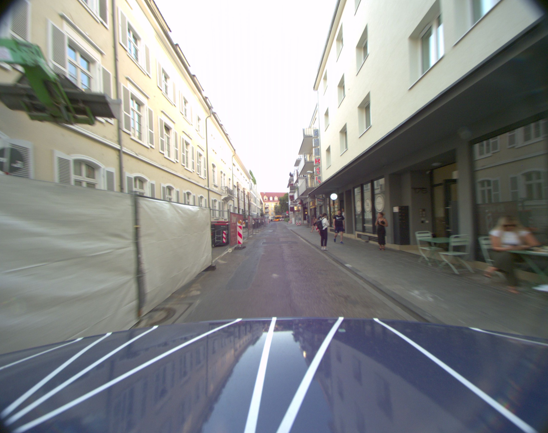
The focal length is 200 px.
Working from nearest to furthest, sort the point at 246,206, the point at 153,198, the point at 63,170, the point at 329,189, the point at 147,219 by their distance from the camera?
1. the point at 147,219
2. the point at 63,170
3. the point at 153,198
4. the point at 329,189
5. the point at 246,206

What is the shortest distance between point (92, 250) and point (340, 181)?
1096cm

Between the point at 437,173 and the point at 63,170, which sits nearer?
the point at 63,170

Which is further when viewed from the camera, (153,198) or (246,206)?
(246,206)

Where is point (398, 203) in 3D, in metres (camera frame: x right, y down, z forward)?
(5.10, -0.54, 8.10)

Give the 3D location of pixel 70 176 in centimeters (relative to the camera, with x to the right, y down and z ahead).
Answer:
(-688, -134, 669)

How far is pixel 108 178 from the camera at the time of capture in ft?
26.8

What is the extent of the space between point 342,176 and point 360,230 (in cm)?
404

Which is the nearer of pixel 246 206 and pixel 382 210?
pixel 382 210

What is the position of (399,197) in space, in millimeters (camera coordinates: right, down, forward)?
(5159, -790, 8104)

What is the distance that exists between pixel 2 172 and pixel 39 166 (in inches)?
49.8

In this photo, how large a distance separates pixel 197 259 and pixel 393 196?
773cm

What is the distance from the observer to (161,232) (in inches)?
134

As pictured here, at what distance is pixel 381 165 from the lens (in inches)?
301

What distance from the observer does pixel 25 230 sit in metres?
1.58

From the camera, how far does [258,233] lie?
76.7 ft

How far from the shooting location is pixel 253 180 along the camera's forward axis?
212ft

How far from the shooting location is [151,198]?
11.0 m

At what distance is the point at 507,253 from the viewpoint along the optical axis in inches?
143

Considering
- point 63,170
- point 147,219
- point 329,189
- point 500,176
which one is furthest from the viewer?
point 329,189

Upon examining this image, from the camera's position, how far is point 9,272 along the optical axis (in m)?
1.47

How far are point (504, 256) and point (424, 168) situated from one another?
3891 mm

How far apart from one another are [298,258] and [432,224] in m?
5.31
